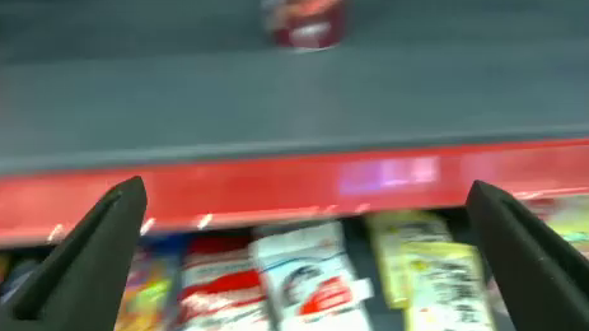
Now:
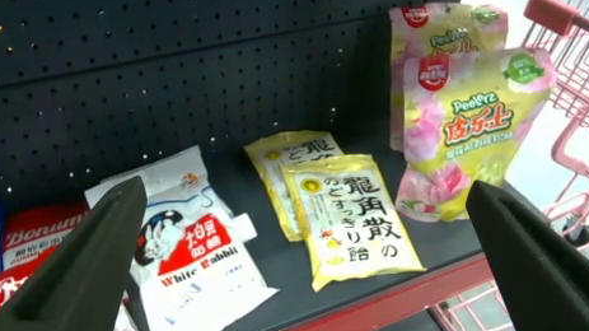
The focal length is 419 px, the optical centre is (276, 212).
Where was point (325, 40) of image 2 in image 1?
hidden
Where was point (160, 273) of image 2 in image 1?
[298, 314]
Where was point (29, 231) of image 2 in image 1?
[207, 254]
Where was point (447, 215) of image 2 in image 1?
hidden
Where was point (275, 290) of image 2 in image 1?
out of view
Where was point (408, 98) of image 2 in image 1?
hidden
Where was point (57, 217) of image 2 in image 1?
[225, 248]
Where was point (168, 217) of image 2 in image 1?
[309, 271]
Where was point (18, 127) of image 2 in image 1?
hidden
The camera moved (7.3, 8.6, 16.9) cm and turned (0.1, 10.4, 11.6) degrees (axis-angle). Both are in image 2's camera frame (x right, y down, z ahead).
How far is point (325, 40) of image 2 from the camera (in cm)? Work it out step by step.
Same point in image 1: hidden, so can't triangulate
Estimated depth ~ 55.1 cm
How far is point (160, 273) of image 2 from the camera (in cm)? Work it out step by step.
Same point in image 1: (298, 314)
Lens distortion: small
Corrected for the turn = (298, 314) rotated by (-0.1, -10.4, -11.6) degrees = (242, 316)
Shift in x = 242 - 160 = 82 px
Pixels from centre = 242 - 276 = -34 px
Depth = (focal length * move right - pixels from centre * move ahead) / shift = (419 * 7.3 - (-34) * 16.9) / 82 = (3058.7 - (-574.6)) / 82 = 3633.3 / 82 = 44.3 cm
